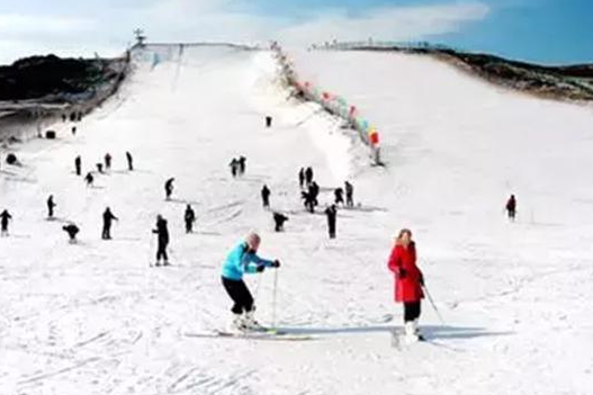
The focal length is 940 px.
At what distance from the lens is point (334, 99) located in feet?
196

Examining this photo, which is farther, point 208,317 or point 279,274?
point 279,274

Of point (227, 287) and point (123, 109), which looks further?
point (123, 109)

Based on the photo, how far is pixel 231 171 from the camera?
43.7m

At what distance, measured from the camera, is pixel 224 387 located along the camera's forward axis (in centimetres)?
1042

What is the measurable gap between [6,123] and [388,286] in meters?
57.8

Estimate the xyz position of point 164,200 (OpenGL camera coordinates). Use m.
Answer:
(-5.28, -0.14, -37.62)

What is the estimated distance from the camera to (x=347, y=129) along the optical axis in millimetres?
49918

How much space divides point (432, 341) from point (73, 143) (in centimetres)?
4623

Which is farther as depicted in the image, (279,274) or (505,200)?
(505,200)

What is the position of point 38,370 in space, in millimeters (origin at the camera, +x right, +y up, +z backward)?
(-3091, -2079, -11223)

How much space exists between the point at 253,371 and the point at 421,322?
382 cm

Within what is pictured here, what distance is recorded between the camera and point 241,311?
13322 millimetres

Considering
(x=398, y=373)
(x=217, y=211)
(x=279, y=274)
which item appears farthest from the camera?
(x=217, y=211)

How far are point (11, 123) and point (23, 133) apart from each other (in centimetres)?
798

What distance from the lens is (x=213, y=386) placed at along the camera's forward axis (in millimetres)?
10466

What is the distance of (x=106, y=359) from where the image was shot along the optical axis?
38.7ft

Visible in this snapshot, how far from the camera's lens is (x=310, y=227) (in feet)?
105

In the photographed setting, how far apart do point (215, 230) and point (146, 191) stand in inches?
338

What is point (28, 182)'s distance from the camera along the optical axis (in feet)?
140

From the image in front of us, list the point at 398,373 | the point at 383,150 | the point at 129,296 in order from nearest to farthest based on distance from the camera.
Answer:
1. the point at 398,373
2. the point at 129,296
3. the point at 383,150

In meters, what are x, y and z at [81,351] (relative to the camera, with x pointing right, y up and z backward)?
(-2.81, -2.02, -12.25)

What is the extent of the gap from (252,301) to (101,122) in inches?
2155
